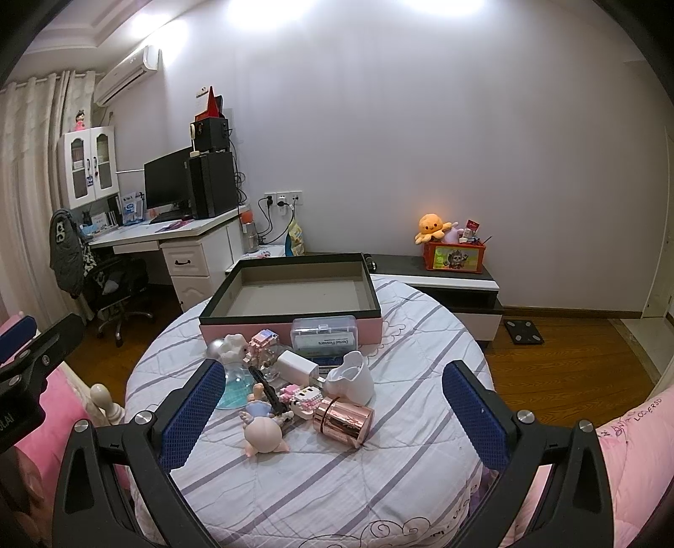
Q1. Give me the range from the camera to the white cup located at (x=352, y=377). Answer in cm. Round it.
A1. 30

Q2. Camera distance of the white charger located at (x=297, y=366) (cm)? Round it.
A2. 31

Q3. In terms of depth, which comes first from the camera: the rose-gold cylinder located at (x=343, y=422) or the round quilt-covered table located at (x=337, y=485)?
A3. round quilt-covered table

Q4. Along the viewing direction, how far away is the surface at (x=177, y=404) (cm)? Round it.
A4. 7

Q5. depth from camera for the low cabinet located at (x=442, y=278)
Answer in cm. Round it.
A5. 123

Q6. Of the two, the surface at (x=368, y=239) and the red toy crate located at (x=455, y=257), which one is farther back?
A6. surface at (x=368, y=239)

